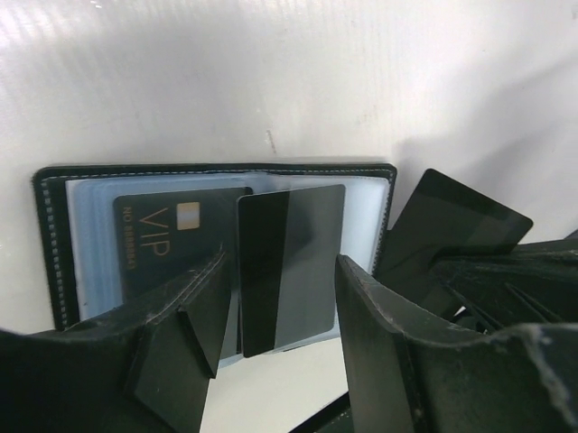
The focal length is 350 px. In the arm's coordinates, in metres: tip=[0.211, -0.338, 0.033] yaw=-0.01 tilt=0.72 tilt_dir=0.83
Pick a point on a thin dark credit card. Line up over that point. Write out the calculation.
Thin dark credit card: pixel (167, 230)
Going straight down, the gripper lands at: (266, 244)
Error right in the image ≈ -0.042 m
Error up in the image ≈ 0.016 m
Image right, in the arm's axes = (cos(yaw), sin(yaw)) = (cos(-0.01), sin(-0.01)) = (1.000, -0.010)
Image up, in the arm's axes = (-sin(yaw), cos(yaw)) = (0.010, 1.000)
Move = error right × image right + error up × image up = -0.042 × (1.000, -0.010) + 0.016 × (0.010, 1.000) = (-0.042, 0.016) m
Goal = tip + move = (0.211, -0.338) + (-0.042, 0.016) = (0.169, -0.322) m
Length of the move = √((-0.042)² + 0.016²) = 0.045 m
Lined up before the move (within 0.02 m)? 0.045 ≥ 0.02, so no
